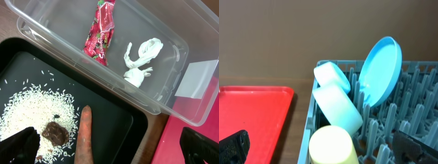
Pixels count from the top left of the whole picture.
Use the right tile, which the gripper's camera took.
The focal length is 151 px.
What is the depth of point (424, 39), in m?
0.537
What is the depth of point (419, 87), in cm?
43.3
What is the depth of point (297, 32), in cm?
56.0
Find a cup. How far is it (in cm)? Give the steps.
Position in the image: (331, 145)
Edge pixels: (308, 145), (353, 145)
Size in the image = 353 - 308 = 45 px
Physical size ≈ 5.6 cm
Distance from the camera = focal length · physical size / size in the image = 151 · 5.6 / 45 = 18.8 cm
